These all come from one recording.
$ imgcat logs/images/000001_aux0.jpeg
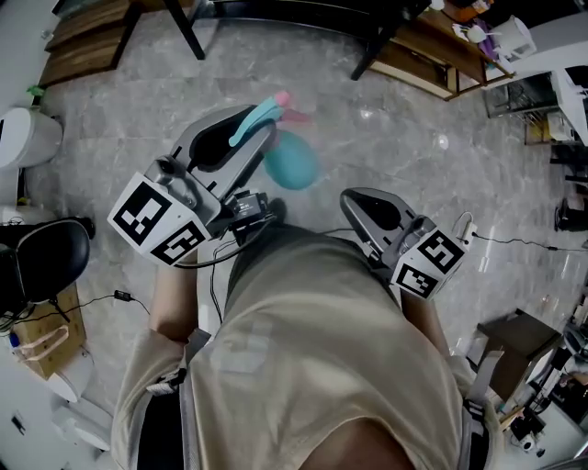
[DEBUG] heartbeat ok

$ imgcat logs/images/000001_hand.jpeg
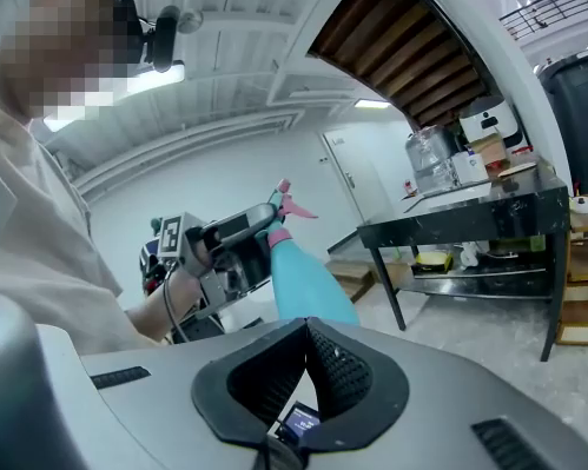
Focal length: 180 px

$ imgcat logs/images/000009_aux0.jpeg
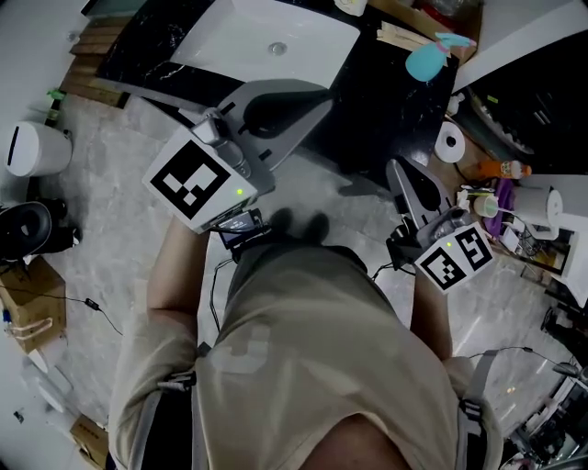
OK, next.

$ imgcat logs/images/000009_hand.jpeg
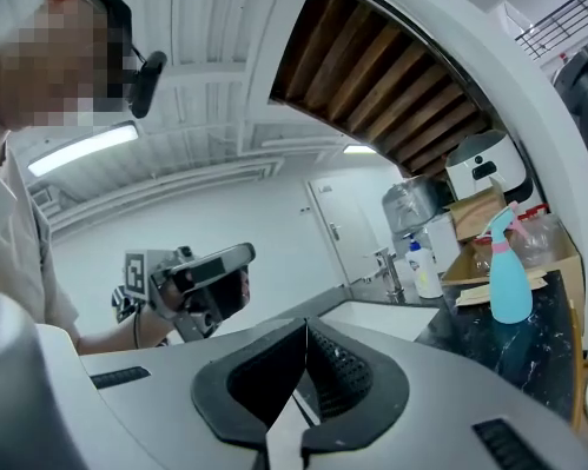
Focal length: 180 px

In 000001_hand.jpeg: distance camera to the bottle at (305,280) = 0.19 m
